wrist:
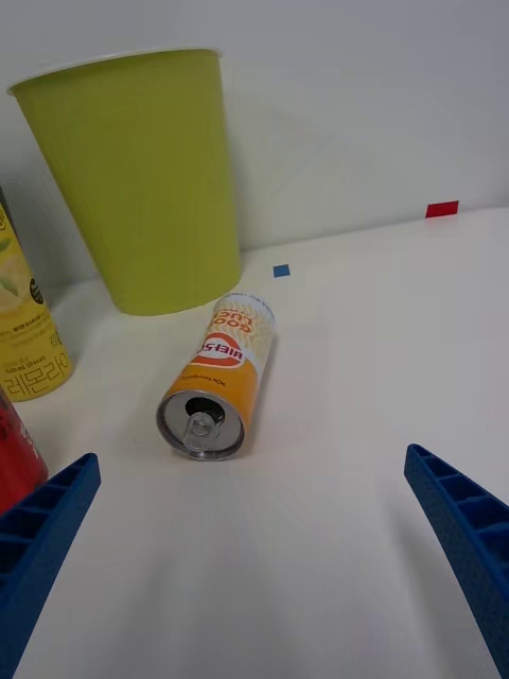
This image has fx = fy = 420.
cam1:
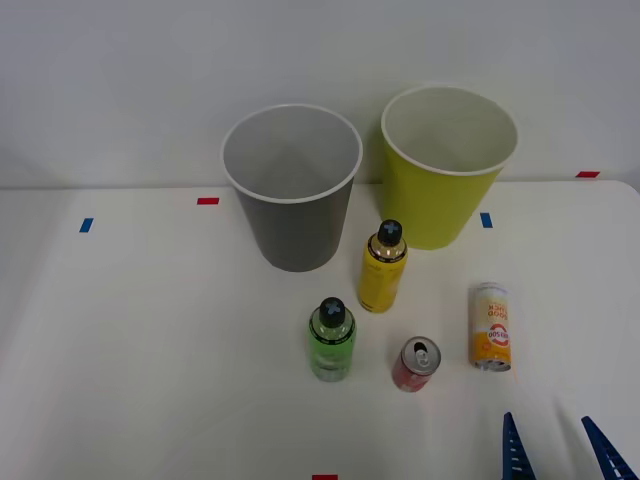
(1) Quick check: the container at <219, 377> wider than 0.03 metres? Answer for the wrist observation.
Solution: Yes.
